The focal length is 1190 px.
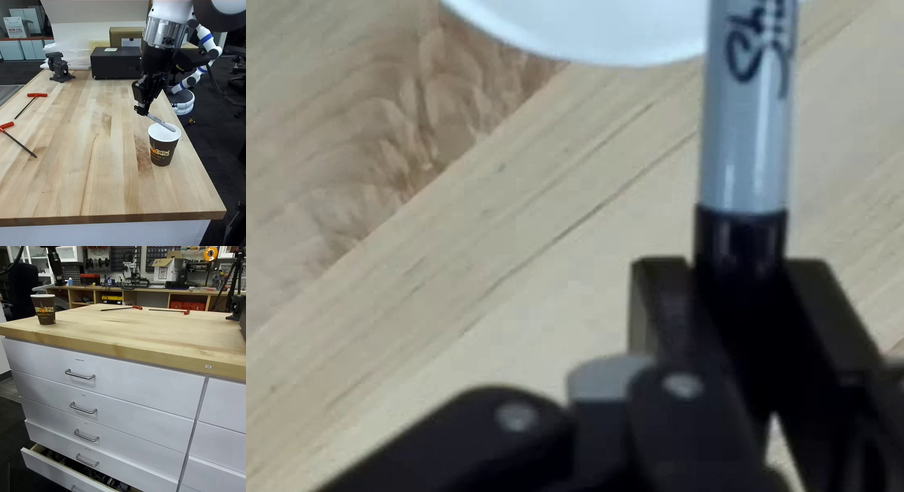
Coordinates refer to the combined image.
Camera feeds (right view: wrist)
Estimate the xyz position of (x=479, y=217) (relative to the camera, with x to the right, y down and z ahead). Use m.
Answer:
(-0.026, -0.008, 0.322)

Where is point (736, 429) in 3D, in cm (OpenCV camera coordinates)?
(1.6, 1.8, 12.0)

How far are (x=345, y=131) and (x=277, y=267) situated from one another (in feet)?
0.144

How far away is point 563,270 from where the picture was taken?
1.102ft

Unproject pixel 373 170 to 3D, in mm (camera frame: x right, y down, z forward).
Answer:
(-53, -20, 309)

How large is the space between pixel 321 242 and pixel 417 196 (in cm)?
2.9

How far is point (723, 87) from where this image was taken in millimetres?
157

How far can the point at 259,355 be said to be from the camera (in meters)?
0.329

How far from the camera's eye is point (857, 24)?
12.47 inches

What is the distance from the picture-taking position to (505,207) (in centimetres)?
32.2

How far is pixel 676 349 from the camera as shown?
14.0 cm

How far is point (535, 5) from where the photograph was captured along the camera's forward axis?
0.190 meters

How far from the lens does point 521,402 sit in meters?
0.122

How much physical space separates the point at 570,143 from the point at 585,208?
20 mm

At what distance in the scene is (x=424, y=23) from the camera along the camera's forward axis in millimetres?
293
